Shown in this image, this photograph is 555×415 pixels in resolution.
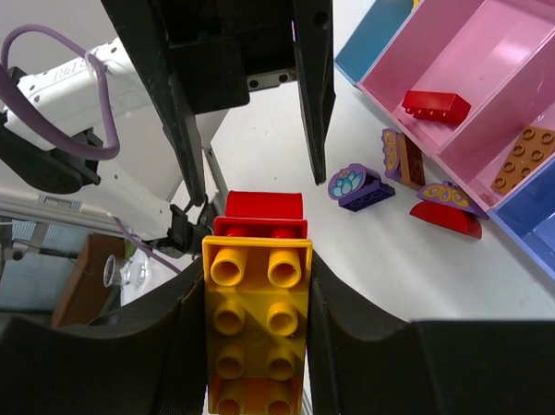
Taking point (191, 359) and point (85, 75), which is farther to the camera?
point (85, 75)

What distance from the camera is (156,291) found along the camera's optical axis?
0.308 ft

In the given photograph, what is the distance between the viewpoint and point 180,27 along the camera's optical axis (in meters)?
0.191

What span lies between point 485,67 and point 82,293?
420.8cm

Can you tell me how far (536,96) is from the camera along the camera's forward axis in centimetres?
30.8

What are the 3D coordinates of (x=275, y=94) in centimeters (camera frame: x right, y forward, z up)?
(-0.3, 72.0, 22.4)

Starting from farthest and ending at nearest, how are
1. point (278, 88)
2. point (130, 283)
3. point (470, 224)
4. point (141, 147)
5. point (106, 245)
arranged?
point (106, 245) > point (130, 283) > point (141, 147) > point (278, 88) > point (470, 224)

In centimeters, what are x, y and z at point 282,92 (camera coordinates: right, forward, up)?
(0.9, 70.2, 22.2)

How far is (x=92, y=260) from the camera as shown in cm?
354.5

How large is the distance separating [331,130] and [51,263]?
4.257 meters

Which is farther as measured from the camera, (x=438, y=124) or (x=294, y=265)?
(x=438, y=124)

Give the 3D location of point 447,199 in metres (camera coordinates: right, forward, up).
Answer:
(0.164, 0.346, 0.007)

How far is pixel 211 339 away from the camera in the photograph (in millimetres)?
113

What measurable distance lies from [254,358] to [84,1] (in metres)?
0.806

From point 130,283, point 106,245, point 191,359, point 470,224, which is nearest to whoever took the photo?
point 191,359

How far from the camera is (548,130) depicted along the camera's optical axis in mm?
309

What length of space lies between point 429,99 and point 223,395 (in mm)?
372

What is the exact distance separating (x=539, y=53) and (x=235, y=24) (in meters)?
0.240

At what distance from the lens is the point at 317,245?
1.704 feet

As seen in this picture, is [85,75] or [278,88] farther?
[278,88]

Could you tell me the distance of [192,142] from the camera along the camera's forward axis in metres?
0.196

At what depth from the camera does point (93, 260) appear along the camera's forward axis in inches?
139.79

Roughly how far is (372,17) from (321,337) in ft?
1.542
